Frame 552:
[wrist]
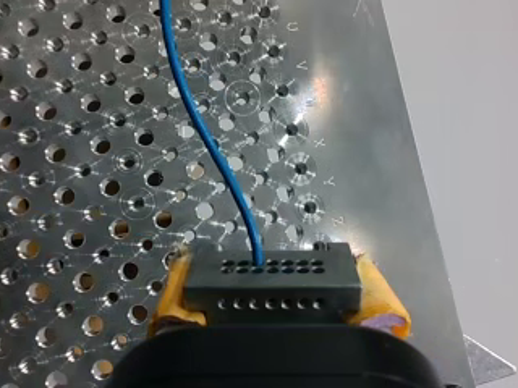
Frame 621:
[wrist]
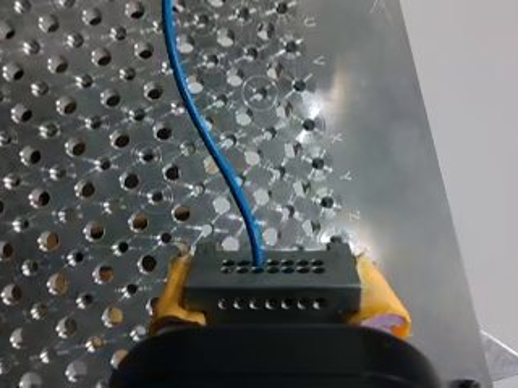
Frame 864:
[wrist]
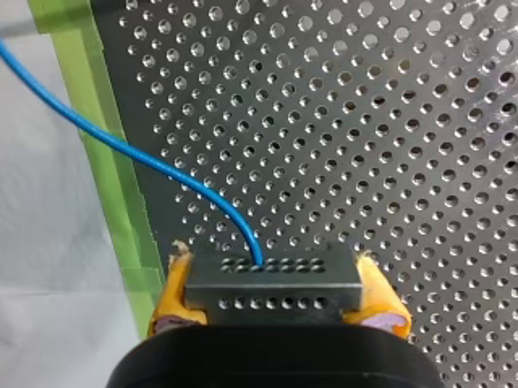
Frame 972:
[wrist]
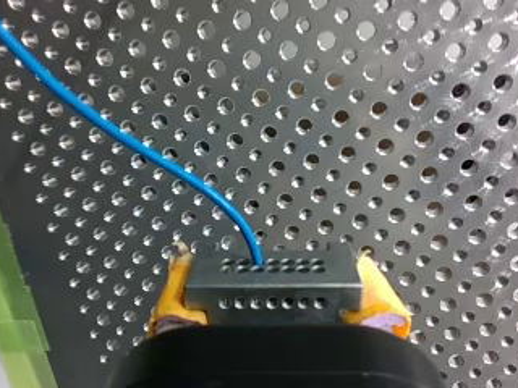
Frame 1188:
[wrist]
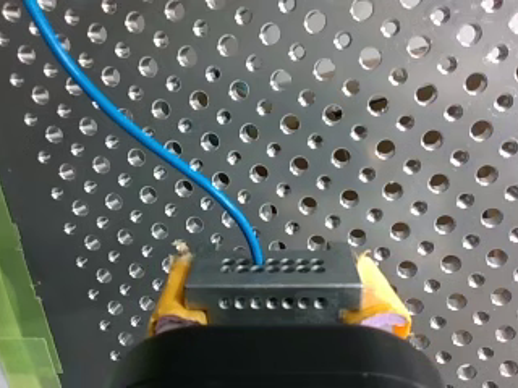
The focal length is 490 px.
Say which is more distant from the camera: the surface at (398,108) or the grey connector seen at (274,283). the surface at (398,108)
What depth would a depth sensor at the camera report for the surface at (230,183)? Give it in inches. around 9.5 inches
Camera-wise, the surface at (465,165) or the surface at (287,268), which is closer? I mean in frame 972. the surface at (287,268)
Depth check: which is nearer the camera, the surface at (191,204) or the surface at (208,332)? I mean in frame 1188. the surface at (208,332)
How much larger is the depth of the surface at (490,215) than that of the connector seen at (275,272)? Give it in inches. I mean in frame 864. around 9.2 inches
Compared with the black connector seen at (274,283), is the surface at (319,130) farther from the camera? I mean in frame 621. yes
